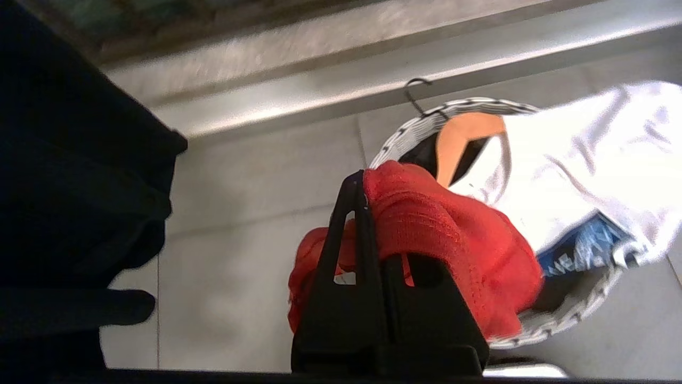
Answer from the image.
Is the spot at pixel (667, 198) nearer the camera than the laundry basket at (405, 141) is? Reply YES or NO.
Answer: YES
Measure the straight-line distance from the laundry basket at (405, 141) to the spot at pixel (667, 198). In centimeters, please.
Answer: 34.2
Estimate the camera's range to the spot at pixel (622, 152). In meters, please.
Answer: 0.419
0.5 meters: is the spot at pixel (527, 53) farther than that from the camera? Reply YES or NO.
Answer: YES
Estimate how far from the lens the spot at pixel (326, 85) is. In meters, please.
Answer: 0.790
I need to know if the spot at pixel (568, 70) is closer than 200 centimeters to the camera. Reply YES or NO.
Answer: YES
